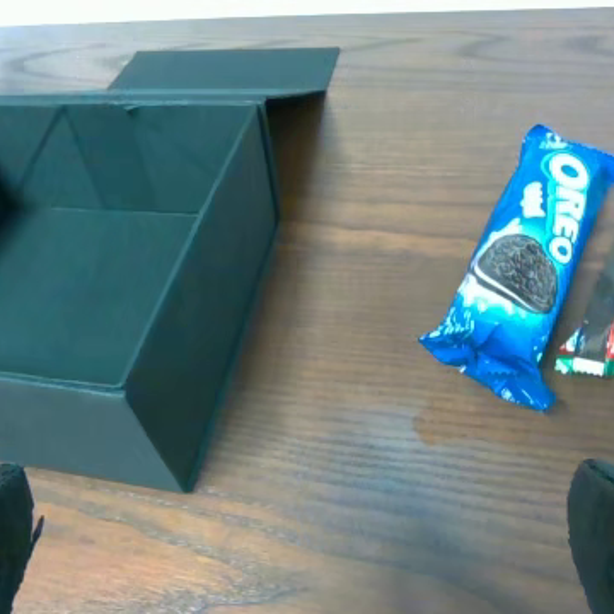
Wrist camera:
**Range to the blue Oreo packet at (492, 335)? (Unit: millimetres) Return JSON.**
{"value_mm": 225}

**What's the sideways correction so the jaws line up with the blue Oreo packet at (492, 335)? (Unit: millimetres) Return JSON. Count right as positive.**
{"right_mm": 81}

